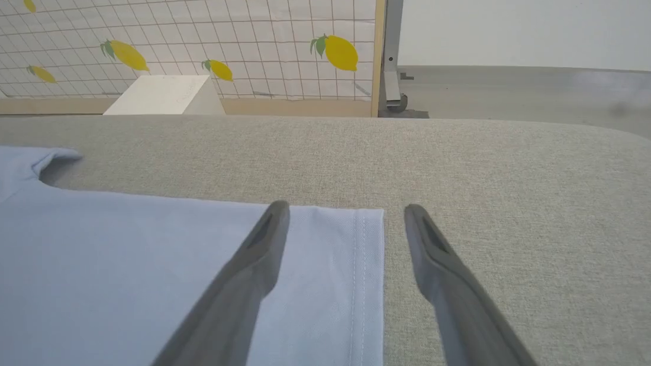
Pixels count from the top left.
Prompt: Which is nearer in depth, the spot at pixel (372,236) or the spot at pixel (322,196)?
1. the spot at pixel (372,236)
2. the spot at pixel (322,196)
Response: 1.

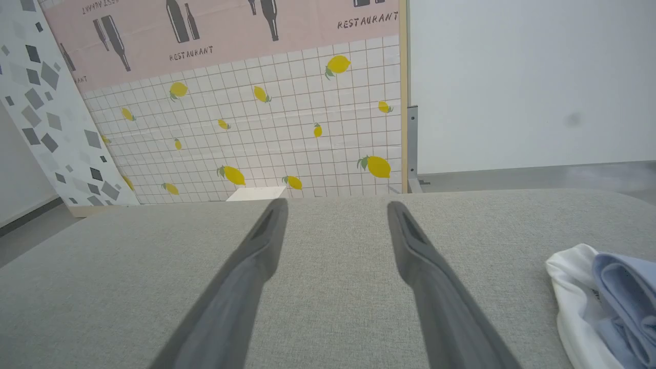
Prompt: Which is nearer in depth, the spot at pixel (212,86) or the spot at pixel (329,26)?
1. the spot at pixel (329,26)
2. the spot at pixel (212,86)
Response: 1.

